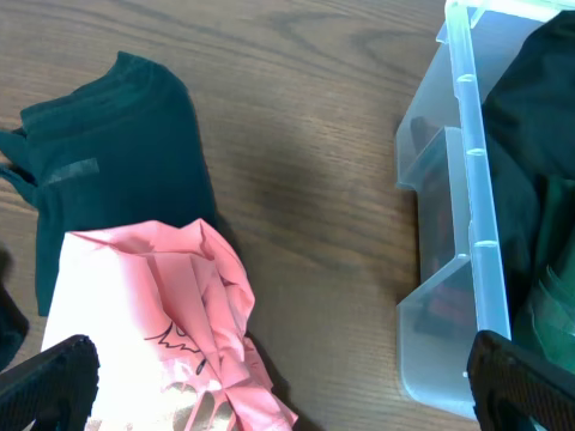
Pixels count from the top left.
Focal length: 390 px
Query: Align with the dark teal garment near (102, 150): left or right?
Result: left
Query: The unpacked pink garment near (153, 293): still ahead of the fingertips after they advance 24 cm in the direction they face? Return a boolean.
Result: false
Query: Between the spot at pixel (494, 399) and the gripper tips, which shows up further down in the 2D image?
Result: the spot at pixel (494, 399)
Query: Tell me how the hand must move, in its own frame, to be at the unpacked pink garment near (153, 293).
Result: 6.6 cm left, then 6.0 cm down, then 10.2 cm forward
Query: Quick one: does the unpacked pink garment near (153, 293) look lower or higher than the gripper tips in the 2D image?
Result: higher
